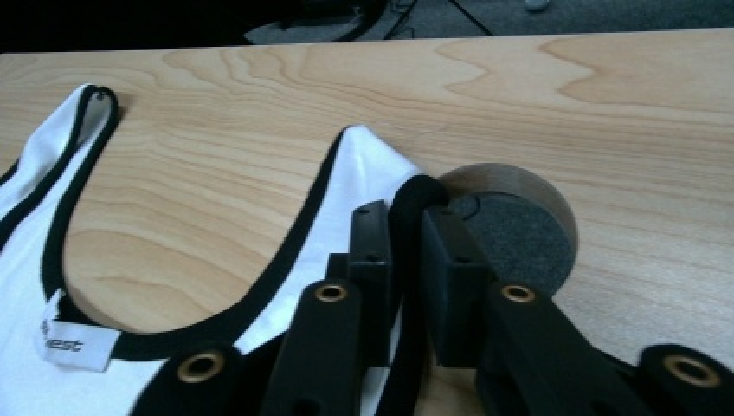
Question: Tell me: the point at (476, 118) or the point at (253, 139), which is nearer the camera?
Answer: the point at (476, 118)

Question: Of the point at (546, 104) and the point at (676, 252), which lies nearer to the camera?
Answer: the point at (676, 252)

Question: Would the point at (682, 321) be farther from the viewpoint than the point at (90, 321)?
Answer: nope

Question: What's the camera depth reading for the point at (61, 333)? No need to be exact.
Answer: about 14 cm

